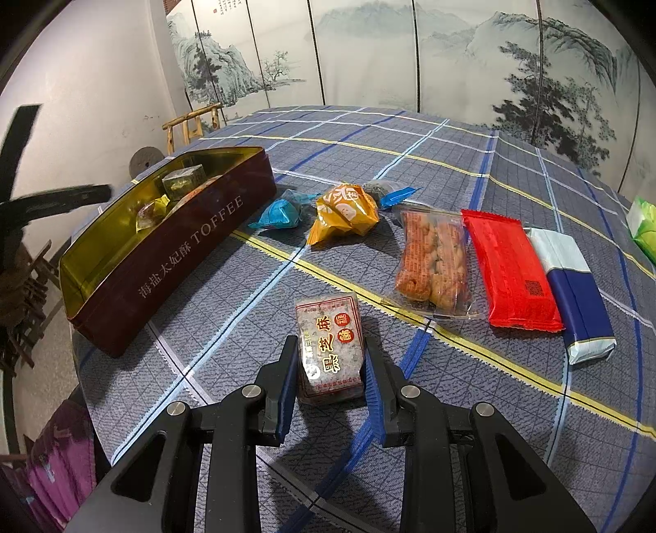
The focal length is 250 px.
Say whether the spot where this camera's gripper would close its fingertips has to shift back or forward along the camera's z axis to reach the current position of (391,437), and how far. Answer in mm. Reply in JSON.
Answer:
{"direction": "back", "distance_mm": 67}

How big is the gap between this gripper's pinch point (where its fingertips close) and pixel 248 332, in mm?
53

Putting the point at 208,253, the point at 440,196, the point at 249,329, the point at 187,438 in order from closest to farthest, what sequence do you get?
1. the point at 187,438
2. the point at 249,329
3. the point at 208,253
4. the point at 440,196

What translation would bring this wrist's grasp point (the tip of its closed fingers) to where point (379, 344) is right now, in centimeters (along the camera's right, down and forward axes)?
(2.6, -0.1, 0.1)

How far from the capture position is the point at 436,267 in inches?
5.36

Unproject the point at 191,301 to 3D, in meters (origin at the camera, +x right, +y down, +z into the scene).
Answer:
(-0.102, 0.018, 0.166)

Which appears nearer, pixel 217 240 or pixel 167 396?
pixel 167 396

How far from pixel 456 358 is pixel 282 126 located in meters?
0.53

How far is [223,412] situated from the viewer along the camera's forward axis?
0.207 ft

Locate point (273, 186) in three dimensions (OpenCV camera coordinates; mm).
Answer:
(-57, -92, 239)

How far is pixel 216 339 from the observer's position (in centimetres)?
14.3

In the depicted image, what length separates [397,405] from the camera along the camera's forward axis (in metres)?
0.07

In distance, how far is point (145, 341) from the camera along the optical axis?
14.6 cm

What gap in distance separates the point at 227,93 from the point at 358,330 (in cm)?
199.7

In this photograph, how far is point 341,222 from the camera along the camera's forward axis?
0.18 metres

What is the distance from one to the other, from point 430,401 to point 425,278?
77 millimetres

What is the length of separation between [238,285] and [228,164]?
0.17 m

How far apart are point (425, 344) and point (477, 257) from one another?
3.19 inches

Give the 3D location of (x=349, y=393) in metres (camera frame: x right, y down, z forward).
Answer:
(0.008, 0.049, 0.099)

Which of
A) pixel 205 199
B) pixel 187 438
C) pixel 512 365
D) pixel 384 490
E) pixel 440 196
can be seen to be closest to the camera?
pixel 187 438

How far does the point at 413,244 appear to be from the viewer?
5.79 inches

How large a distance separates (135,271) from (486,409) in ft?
0.66

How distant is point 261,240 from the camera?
202 millimetres

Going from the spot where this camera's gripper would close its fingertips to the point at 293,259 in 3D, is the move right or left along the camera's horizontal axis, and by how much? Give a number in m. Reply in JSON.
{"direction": "left", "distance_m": 0.027}

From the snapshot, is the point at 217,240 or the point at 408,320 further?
the point at 217,240

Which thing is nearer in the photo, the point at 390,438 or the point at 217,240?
the point at 390,438

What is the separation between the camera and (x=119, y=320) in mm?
127
